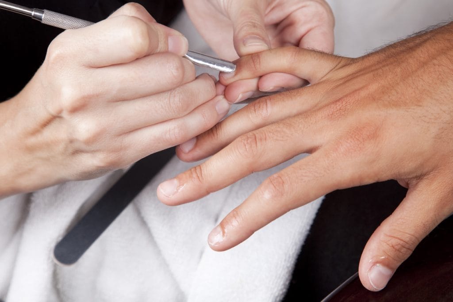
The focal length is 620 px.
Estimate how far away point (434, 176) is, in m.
0.329
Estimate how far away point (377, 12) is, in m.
0.510
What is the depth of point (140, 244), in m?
0.390
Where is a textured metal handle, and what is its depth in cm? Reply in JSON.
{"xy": [63, 21], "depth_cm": 32.9}
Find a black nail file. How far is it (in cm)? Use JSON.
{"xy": [109, 208], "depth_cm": 39.3}
